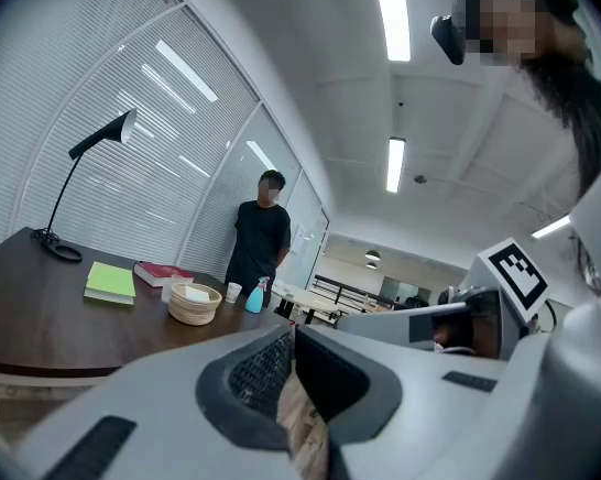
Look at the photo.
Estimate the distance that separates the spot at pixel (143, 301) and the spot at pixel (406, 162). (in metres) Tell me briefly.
Around 3.70 m, point to point.
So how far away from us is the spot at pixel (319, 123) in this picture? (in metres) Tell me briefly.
Estimated at 2.37 m.
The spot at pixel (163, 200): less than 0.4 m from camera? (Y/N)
N.
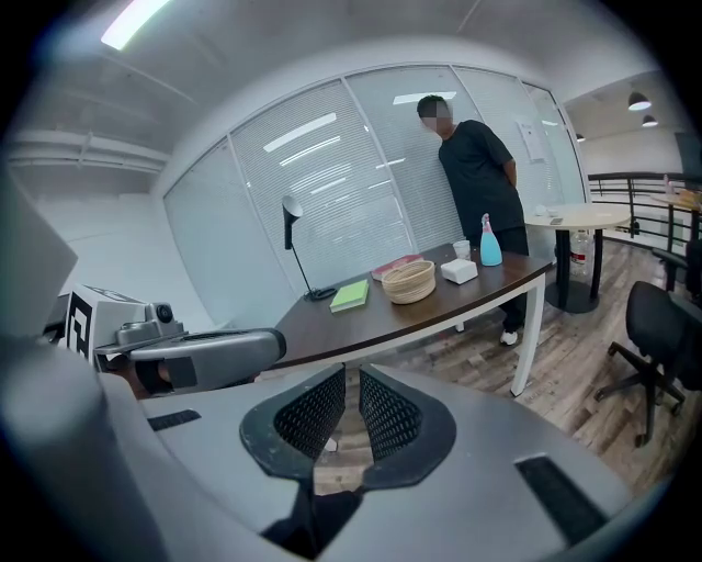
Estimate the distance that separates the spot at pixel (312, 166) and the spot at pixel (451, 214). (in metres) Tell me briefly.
Around 1.14 m, point to point.
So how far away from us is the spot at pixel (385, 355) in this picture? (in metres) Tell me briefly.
Estimated at 1.37 m.
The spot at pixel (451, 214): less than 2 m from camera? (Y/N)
Y.
